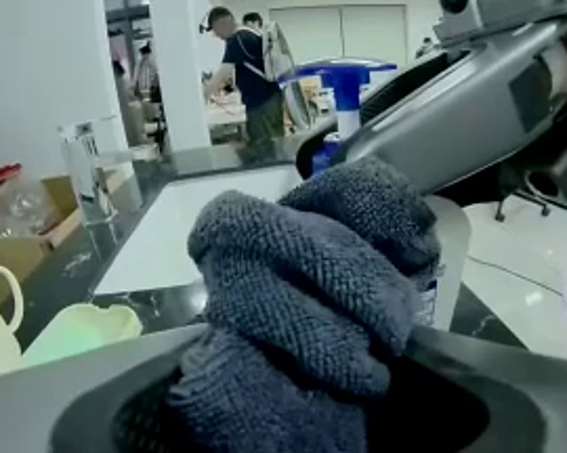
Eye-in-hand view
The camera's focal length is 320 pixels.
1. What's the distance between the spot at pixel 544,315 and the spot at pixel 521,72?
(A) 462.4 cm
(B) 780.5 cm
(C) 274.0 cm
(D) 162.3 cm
D
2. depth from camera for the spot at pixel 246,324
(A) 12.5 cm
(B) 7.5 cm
B
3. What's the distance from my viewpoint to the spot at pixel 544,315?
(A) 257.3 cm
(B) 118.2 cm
B
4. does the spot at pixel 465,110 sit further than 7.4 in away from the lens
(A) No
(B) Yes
A
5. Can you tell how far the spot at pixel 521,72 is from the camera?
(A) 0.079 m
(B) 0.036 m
A
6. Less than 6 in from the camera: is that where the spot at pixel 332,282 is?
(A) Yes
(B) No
A
